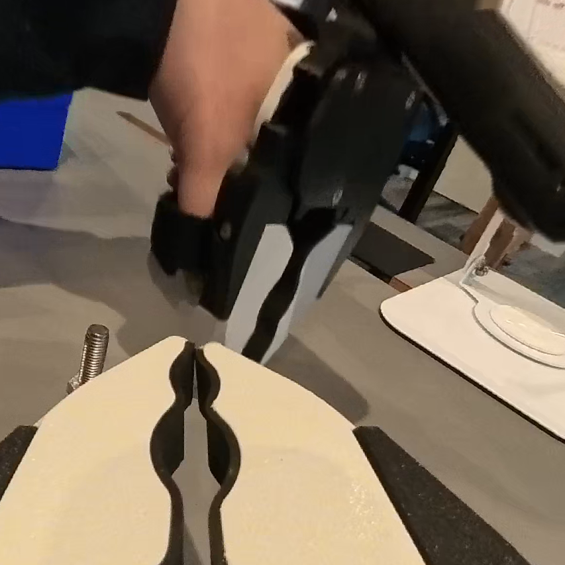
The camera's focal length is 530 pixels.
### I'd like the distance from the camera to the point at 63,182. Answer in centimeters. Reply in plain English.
The point at 63,182 has a depth from the camera of 42.1 centimeters.

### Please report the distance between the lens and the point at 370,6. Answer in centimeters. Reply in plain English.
The point at 370,6 has a depth from the camera of 18.7 centimeters.

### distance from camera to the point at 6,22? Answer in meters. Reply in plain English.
From where the picture was taken, the point at 6,22 is about 0.193 meters away.

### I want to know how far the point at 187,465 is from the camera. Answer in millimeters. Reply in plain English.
Measured from the camera, the point at 187,465 is 212 millimeters away.

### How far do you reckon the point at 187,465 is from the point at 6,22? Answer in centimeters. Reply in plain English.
Measured point to point, the point at 187,465 and the point at 6,22 are 17.6 centimeters apart.

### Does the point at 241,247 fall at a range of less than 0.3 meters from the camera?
Yes

